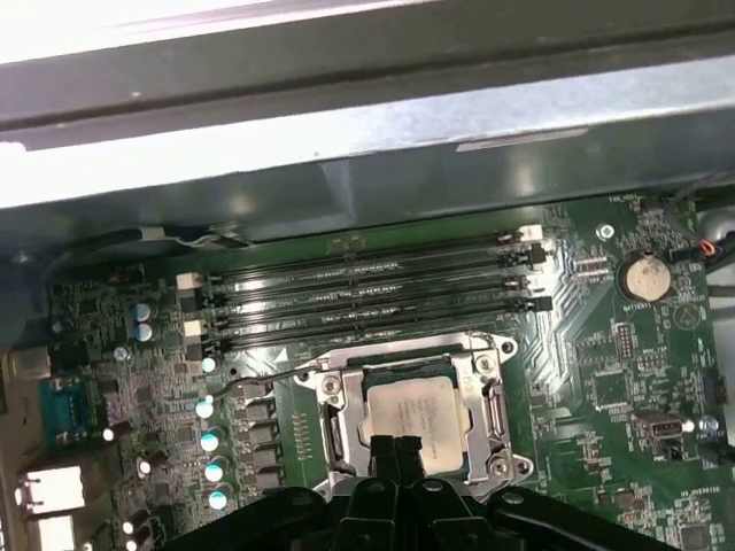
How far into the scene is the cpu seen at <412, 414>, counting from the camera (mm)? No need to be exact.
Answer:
about 200 millimetres
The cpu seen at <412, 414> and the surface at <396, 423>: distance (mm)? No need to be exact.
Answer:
about 8 millimetres
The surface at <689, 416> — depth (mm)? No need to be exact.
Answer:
about 208 millimetres
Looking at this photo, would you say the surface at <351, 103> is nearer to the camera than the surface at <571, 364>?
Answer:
yes
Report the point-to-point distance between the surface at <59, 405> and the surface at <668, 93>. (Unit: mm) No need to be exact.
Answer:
about 238 millimetres
